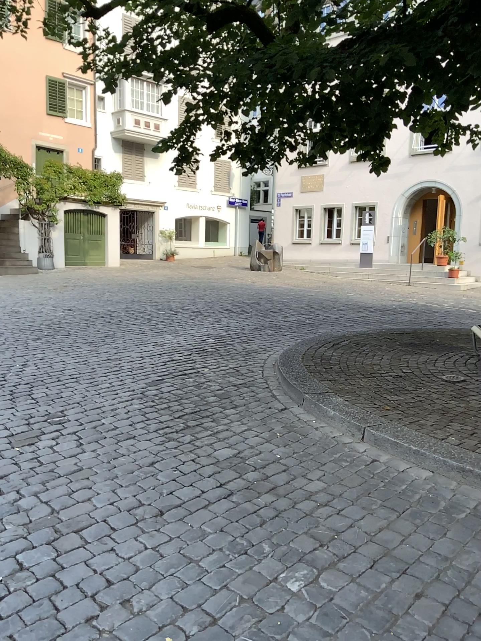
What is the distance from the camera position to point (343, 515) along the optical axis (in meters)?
2.75

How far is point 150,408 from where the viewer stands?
4.41 m

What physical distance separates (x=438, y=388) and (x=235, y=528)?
278 cm

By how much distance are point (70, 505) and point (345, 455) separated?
5.68 feet

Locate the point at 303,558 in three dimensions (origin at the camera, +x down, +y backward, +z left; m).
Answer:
(1.08, -2.39, -0.28)

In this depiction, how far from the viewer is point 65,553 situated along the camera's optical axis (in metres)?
2.42

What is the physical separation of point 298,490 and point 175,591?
1.04m

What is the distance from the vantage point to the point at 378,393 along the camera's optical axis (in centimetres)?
456

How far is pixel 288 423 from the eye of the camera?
4.12 metres

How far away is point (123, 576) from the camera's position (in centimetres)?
226

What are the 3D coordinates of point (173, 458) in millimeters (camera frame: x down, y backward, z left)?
(903, -3441, 444)

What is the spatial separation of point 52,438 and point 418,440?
2.51 m

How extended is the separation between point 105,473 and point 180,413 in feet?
3.83

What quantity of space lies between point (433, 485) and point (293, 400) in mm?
1670

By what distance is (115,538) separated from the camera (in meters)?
2.53

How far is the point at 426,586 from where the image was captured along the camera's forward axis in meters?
2.22

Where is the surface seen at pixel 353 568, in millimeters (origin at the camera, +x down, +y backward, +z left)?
(1091, -2322, -488)

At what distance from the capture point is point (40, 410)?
169 inches
